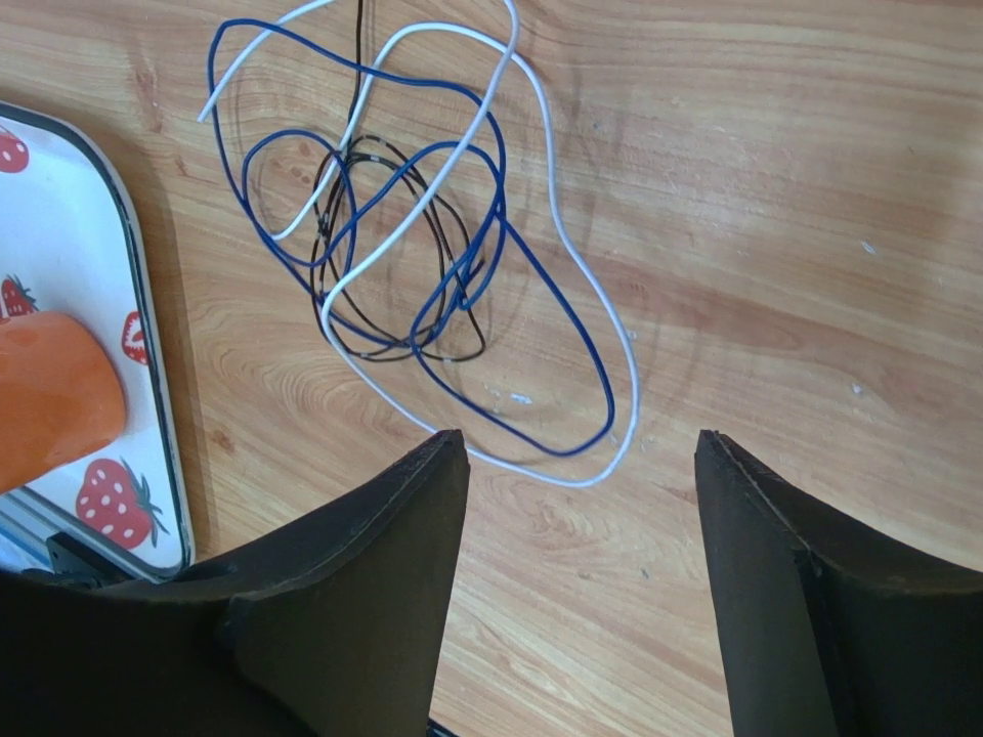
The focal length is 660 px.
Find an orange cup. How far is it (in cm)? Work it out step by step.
Location: (28, 385)
Opposite edges: (1, 319), (33, 479)
Size in the image = sqrt((33 - 1)^2 + (479 - 319)^2) = 163 px
Actual size ≈ 8.5 cm
Distance from the camera = focal length * actual size / size in the image = 660 * 8.5 / 163 = 34.4 cm
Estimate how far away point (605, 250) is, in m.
0.207
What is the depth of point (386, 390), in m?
0.274
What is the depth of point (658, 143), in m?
0.187
